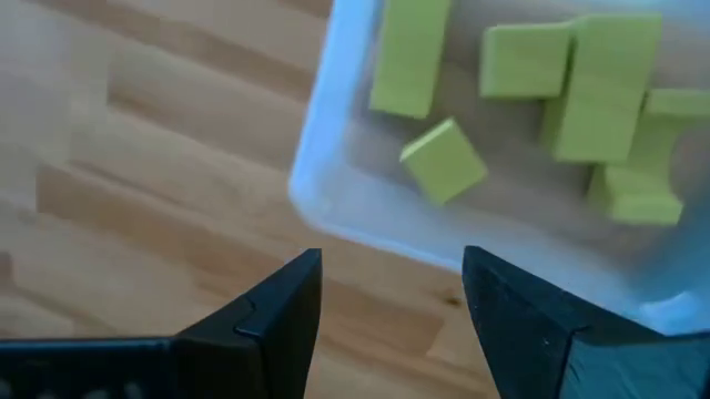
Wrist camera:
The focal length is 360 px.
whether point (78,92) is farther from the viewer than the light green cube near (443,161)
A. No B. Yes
B. Yes
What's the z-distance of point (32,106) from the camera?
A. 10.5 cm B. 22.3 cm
B. 22.3 cm
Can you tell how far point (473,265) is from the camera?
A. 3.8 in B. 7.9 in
A. 3.8 in
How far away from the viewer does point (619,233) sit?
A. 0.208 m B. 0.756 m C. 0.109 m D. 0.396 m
A. 0.208 m
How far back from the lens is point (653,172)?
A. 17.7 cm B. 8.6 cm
A. 17.7 cm
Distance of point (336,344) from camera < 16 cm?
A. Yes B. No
B. No
